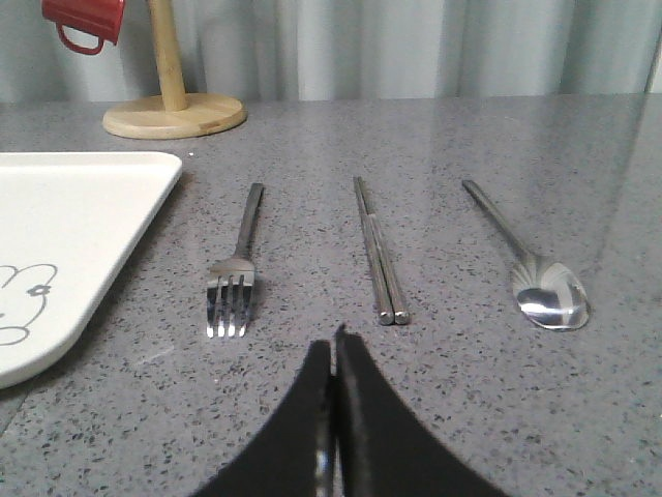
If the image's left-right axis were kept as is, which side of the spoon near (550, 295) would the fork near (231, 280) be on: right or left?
left
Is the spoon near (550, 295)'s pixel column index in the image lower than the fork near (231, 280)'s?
no
